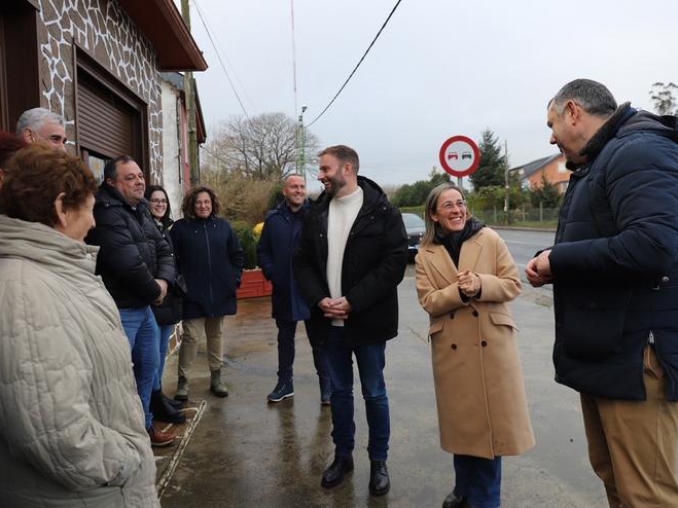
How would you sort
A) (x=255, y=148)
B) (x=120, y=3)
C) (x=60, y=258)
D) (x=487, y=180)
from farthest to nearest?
(x=487, y=180), (x=255, y=148), (x=120, y=3), (x=60, y=258)

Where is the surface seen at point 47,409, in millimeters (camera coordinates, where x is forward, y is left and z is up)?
(1383, 744, -398)

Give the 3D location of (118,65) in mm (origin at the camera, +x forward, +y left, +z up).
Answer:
(5216, 2118, 1816)

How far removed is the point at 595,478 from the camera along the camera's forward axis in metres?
3.24

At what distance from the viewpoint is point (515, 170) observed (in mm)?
61964

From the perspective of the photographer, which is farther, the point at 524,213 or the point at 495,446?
the point at 524,213

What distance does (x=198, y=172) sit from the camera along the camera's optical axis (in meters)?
10.9

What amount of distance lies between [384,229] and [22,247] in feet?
7.05

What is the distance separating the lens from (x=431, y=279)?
3.04m

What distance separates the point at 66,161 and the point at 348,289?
1958 mm

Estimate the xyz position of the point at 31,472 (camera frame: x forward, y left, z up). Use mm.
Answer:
(1523, 866, -615)

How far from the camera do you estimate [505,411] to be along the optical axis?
9.25 ft

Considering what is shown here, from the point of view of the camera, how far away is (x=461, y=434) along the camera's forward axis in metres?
2.86

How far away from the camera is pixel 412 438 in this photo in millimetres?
3887

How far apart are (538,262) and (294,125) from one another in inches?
1420

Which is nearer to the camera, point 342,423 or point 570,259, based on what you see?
point 570,259

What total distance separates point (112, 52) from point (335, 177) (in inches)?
119

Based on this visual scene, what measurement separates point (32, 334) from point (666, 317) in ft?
6.66

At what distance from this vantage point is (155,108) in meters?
6.66

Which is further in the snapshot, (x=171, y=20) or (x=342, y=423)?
(x=171, y=20)

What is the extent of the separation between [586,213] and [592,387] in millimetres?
657

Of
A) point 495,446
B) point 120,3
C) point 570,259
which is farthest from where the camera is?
point 120,3

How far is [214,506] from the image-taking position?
3033 mm
